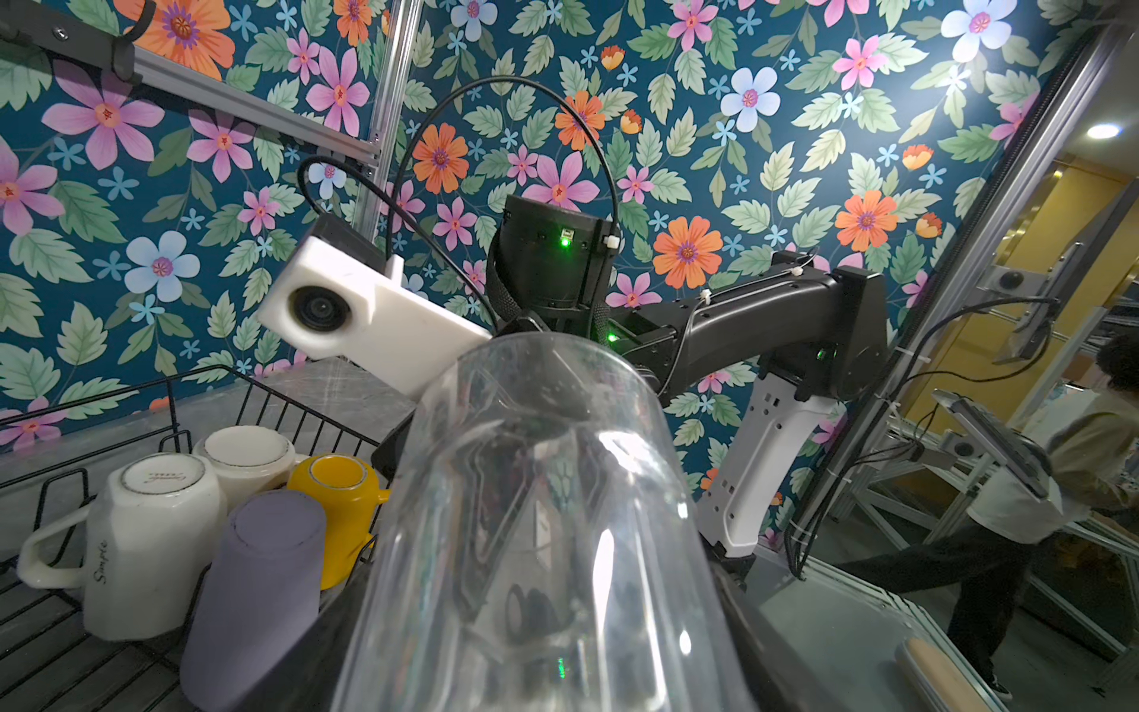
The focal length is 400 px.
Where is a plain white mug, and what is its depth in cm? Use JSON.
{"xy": [156, 517], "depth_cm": 27.7}
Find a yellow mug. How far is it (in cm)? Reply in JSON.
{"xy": [338, 480], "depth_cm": 37.2}
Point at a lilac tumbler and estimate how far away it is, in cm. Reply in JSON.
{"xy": [258, 601], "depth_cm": 26.3}
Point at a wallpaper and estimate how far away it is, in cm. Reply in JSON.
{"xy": [792, 124], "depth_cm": 64.5}
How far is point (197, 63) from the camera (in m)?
0.471
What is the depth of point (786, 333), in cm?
33.5
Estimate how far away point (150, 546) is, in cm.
27.8
